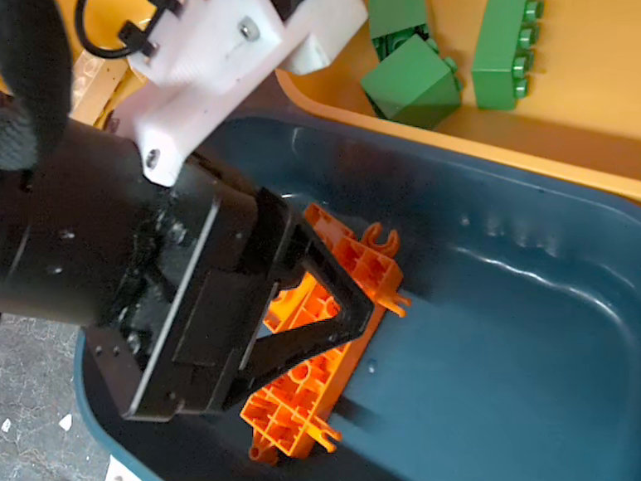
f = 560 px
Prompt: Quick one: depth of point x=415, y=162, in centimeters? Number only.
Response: 24.1

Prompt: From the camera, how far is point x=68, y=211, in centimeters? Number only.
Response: 14.2

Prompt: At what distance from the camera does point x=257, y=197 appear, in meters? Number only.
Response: 0.171

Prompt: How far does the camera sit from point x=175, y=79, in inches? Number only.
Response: 6.6

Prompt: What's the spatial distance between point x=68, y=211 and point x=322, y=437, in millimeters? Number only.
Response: 154

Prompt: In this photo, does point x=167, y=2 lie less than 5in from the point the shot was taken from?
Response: No.

